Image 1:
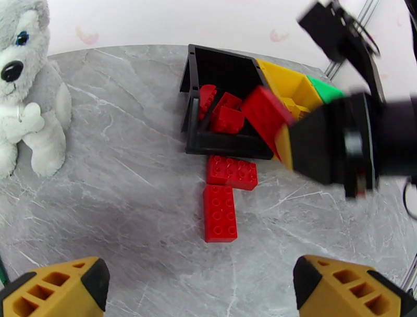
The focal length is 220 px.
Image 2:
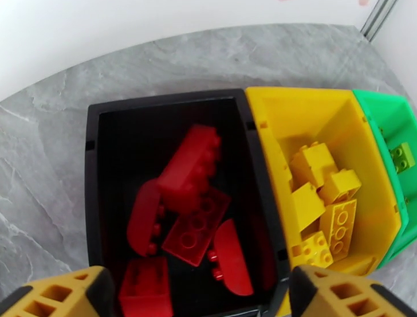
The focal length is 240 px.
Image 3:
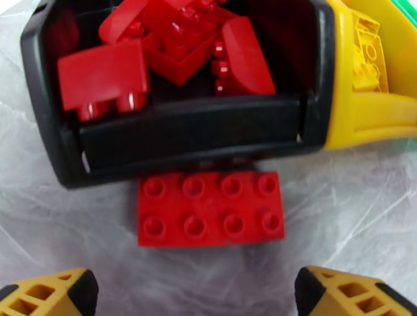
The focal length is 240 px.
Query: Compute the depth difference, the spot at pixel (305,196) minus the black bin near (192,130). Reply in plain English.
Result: Something like 3.6 cm.
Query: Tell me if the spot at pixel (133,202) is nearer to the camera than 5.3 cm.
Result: no
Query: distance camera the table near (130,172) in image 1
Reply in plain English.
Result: The camera is 25.8 cm from the table near (130,172) in image 1.
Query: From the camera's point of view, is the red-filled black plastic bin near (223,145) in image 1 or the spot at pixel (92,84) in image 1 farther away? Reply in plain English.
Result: The spot at pixel (92,84) in image 1 is farther.
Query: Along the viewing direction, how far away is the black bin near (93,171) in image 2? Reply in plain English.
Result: That's 14.0 cm.
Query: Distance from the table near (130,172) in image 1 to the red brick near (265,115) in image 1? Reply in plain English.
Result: About 16.8 cm, straight-line.
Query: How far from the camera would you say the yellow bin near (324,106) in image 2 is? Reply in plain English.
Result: Depth: 20.4 cm.
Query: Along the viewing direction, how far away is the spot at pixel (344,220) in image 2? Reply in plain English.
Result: The depth is 19.2 cm.
